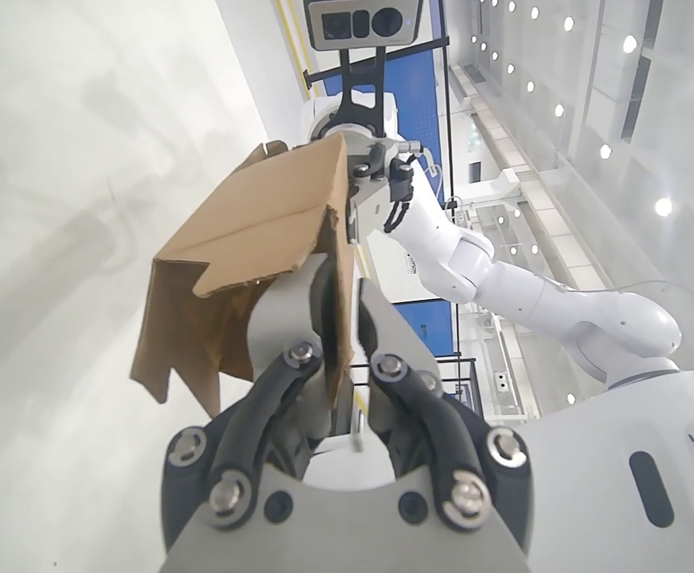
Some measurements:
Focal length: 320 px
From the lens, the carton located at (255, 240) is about 0.12 m away.
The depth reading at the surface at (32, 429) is 0.18 m.
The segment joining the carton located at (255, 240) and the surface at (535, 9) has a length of 7.35 m.
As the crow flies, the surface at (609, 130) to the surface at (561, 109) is 1.01 m.
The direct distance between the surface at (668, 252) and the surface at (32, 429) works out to 5.63 m.
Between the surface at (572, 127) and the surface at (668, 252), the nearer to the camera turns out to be the surface at (668, 252).
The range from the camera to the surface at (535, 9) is 4.87 m.
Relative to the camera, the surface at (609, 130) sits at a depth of 4.22 m.
